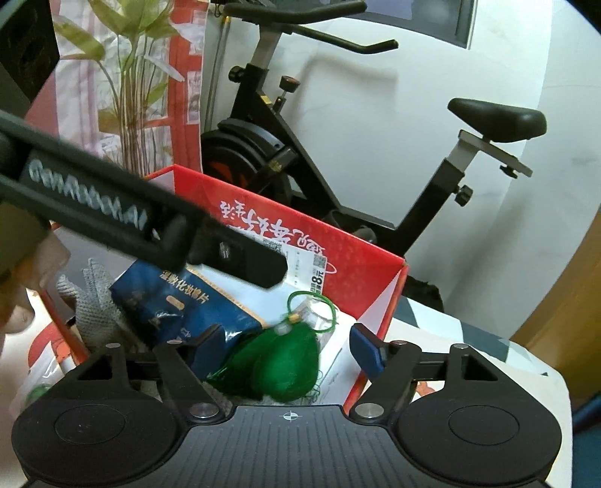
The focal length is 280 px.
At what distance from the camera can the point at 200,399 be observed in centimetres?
6.0

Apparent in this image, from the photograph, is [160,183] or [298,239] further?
[160,183]

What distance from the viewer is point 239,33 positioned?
82.7cm

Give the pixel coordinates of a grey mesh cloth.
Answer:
[94,300]

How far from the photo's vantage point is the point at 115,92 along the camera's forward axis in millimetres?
417

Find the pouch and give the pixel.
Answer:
(285, 370)

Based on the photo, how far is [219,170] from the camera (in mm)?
873

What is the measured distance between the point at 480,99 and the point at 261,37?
0.677 metres

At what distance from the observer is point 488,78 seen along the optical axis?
0.550 metres

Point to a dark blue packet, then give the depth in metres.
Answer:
[180, 300], 0.226 metres

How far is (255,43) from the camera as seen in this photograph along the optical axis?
0.833 metres

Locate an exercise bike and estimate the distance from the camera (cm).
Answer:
(305,164), 74.4 cm

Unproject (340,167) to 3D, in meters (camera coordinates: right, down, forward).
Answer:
(0.194, -0.346, 0.976)

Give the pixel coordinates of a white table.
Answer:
(469, 338)

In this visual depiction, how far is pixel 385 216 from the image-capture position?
3.221ft

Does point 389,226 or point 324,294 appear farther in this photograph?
point 389,226

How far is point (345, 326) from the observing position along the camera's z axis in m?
0.283

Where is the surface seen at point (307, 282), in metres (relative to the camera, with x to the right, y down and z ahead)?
(0.022, 0.022, 0.303)

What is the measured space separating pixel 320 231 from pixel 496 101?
83.3cm

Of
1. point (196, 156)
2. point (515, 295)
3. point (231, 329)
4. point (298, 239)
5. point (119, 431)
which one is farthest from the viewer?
point (196, 156)

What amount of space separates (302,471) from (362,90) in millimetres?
996
